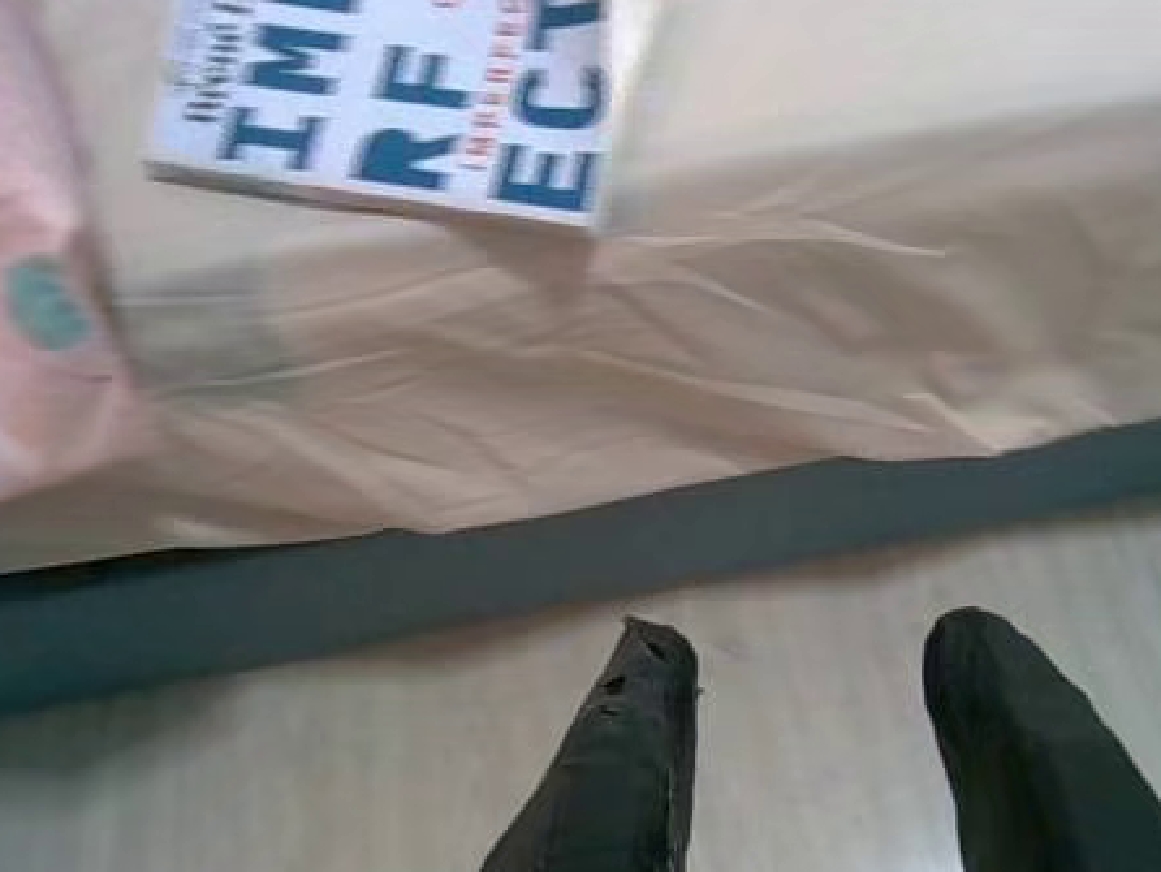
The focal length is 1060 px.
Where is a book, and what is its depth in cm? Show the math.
Position in the image: (396, 68)
Edges: (168, 46), (625, 84)
Span in pixels = √((625 - 168)² + (84 - 46)²) = 459 px
Real span ≈ 21.2 cm
Distance = focal length · real span / span in pixels = 1060 · 21.2 / 459 = 49.0 cm
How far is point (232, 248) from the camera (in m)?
0.45
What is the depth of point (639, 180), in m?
0.46
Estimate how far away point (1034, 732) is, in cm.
8.1
